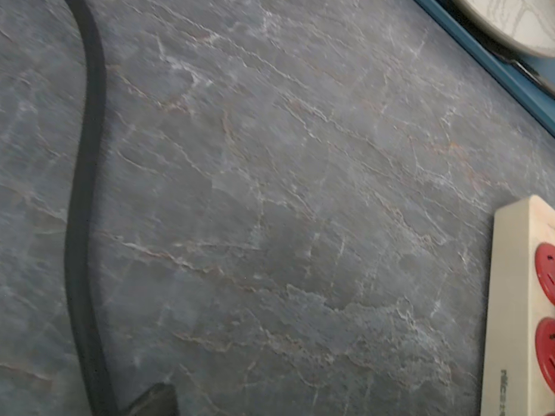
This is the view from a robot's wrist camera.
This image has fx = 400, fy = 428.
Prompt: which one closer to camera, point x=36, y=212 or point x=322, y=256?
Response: point x=36, y=212

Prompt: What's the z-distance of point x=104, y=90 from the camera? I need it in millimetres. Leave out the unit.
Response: 202

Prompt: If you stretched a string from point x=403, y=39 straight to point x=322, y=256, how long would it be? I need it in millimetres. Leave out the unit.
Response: 192

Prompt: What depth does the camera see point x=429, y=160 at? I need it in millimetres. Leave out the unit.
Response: 254

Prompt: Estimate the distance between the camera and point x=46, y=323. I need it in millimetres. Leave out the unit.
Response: 164

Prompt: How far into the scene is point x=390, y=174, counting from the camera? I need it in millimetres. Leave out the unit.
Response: 239

